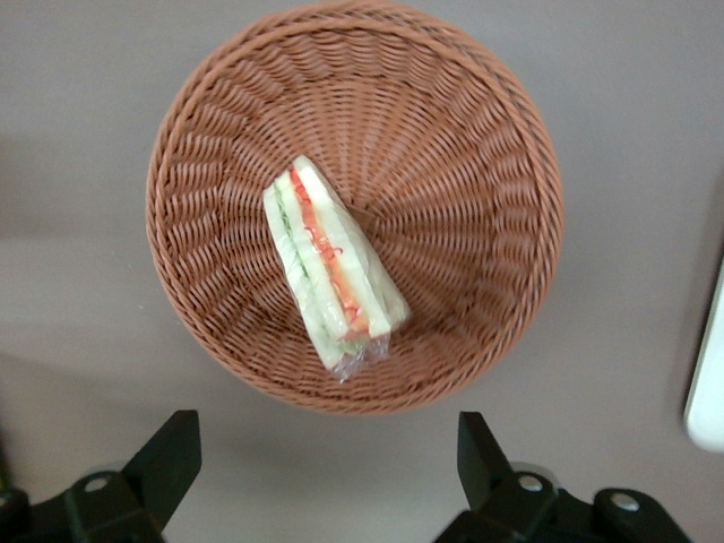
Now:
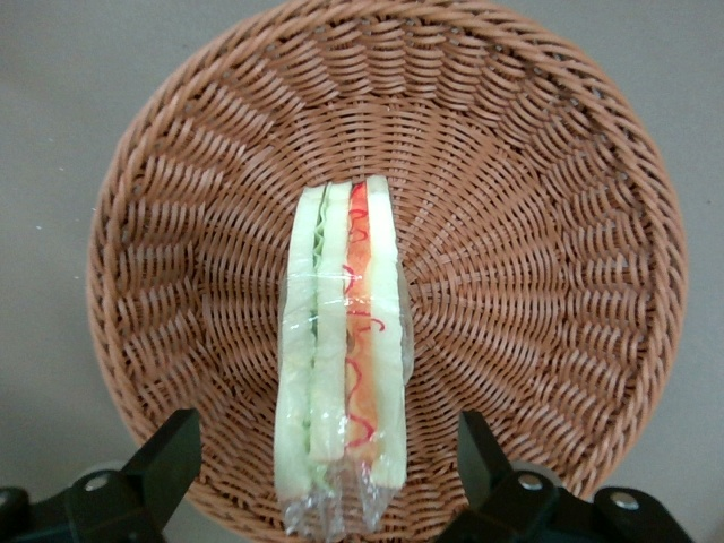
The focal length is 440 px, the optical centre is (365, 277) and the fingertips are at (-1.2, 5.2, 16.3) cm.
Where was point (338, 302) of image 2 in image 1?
[312, 250]
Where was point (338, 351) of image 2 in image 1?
[323, 278]
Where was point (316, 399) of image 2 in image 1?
[320, 310]
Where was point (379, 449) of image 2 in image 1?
[366, 317]
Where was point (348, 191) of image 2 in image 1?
[288, 178]
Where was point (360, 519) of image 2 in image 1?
[373, 356]
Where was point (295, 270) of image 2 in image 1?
[281, 246]
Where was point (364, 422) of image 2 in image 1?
[352, 307]
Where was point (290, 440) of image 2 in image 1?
[318, 338]
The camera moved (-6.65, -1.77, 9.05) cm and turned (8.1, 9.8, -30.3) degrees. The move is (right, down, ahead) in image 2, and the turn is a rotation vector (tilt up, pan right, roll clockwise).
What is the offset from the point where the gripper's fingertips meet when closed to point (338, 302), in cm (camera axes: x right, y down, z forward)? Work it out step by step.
Same point in image 1: (312, 250)
Lens distortion: small
With the camera's turn undone = (312, 250) rotated by (-8.1, -9.8, 30.3) degrees = (243, 266)
Parallax in x = 243 - 338 = -95 px
Pixels from centre = 243 - 365 = -122 px
Depth = (focal length * move right - pixels from centre * move ahead) / parallax = (440 * (-6.65) - (-122) * 9.05) / (-95) = (-2926 - (-1104.1)) / (-95) = -1821.9 / (-95) = 19.2 cm
Right of the camera = (x - centre x) * depth / focal length = (338 - 365) * 19.2 / 440 = -1.2 cm
Down from the camera = (y - centre y) * depth / focal length = (302 - 277) * 19.2 / 440 = 1.1 cm
Offset = (right, down, depth) - fingertips = (-1.2, 1.1, 19.2) - (-1.2, 5.2, 16.3) = (0.0, -4.1, 2.9) cm
Between the fingers? no
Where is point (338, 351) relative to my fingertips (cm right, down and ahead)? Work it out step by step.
Same point in image 1: (323, 278)
Lens distortion: small
With the camera's turn undone = (323, 278) rotated by (-8.1, -9.8, 30.3) degrees = (237, 297)
Parallax in x = 237 - 338 = -101 px
Pixels from centre = 237 - 365 = -128 px
Depth = (focal length * move right - pixels from centre * move ahead) / parallax = (440 * (-6.65) - (-128) * 9.05) / (-101) = (-2926 - (-1158.4)) / (-101) = -1767.6 / (-101) = 17.5 cm
Right of the camera = (x - centre x) * depth / focal length = (338 - 365) * 17.5 / 440 = -1.1 cm
Down from the camera = (y - centre y) * depth / focal length = (351 - 277) * 17.5 / 440 = 2.9 cm
Offset = (right, down, depth) - fingertips = (-1.1, 2.9, 17.5) - (-1.2, 5.2, 16.3) = (0.1, -2.3, 1.2) cm
Between the fingers? no
